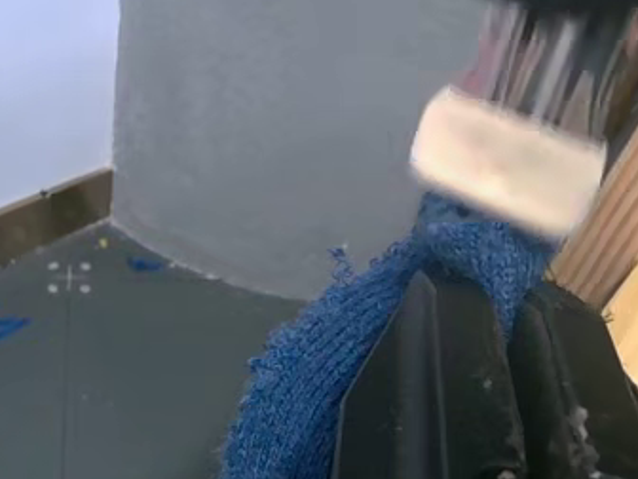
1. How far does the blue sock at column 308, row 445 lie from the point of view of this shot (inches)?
It's 3.5 in away.
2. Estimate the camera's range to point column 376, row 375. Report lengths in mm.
I'd estimate 74 mm.
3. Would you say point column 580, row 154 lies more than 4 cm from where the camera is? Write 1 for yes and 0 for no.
1
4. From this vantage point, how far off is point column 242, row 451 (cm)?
Its depth is about 9.4 cm.
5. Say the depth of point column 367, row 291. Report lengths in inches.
I'd say 3.6 in.
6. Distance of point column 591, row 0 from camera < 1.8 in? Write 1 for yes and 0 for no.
0
